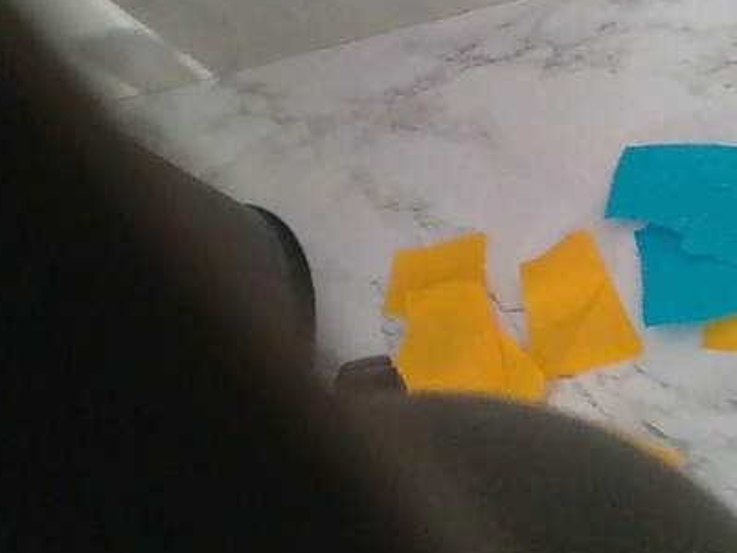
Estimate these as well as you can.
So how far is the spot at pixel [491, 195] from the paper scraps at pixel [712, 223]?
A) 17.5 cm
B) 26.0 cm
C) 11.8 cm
C)

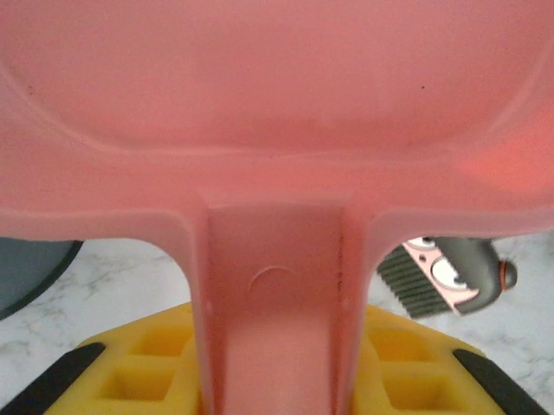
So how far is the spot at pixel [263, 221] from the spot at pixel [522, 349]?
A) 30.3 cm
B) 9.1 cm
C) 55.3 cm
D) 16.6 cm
C)

